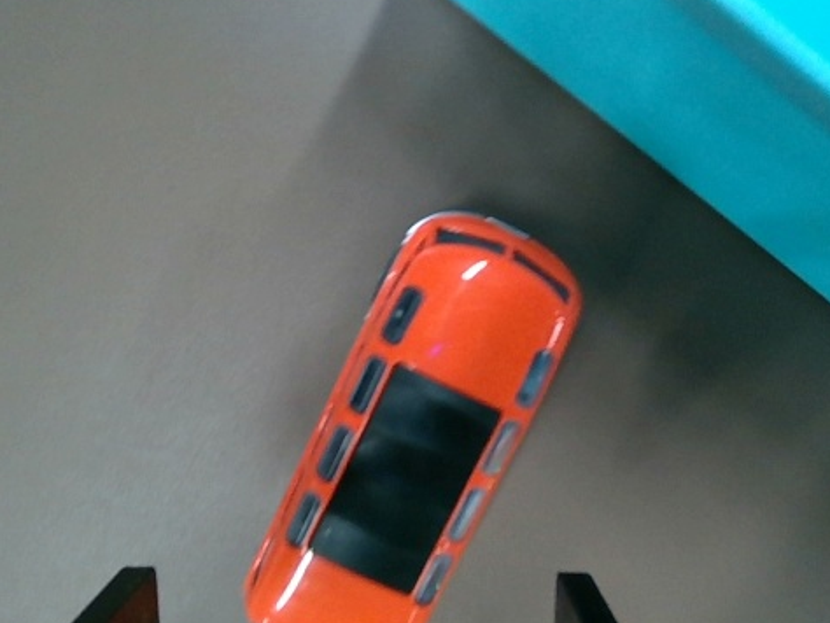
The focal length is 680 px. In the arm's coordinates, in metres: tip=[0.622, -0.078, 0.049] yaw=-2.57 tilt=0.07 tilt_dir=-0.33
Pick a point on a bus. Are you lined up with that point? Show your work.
Bus: pixel (417, 492)
Going straight down, the gripper lands at: (362, 587)
Error right in the picture ~ 0.014 m
Error up in the picture ~ 0.024 m
Picture right, in the arm's axes = (cos(yaw), sin(yaw)) = (cos(-2.57), sin(-2.57)) = (-0.841, -0.541)
Picture up, in the arm's axes = (-sin(yaw), cos(yaw)) = (0.541, -0.841)
Move = error right * picture right + error up * picture up = 0.014 * (-0.841, -0.541) + 0.024 * (0.541, -0.841) = (0.001, -0.028) m
Target = tip + move = (0.622, -0.078) + (0.001, -0.028) = (0.623, -0.106) m
Distance to move = sqrt(0.001**2 + (-0.028)**2) = 0.028 m
Lined up (within 0.02 m)? 0.028 >= 0.02, so no
